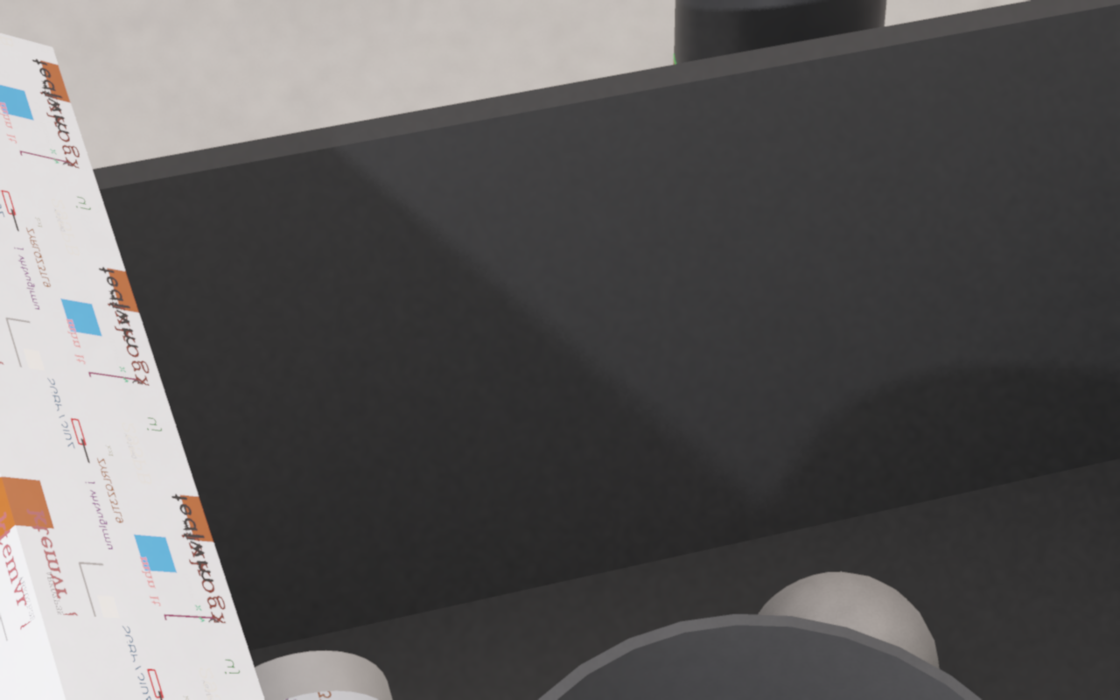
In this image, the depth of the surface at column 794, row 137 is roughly 0.81 m.
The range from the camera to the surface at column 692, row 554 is 0.93 m.
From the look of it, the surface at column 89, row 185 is 0.62 m from the camera.
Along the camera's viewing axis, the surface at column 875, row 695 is 0.66 m out.
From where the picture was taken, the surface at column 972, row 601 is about 0.91 m away.
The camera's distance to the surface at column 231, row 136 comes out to 1.42 m.
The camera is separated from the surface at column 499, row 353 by 0.84 m.
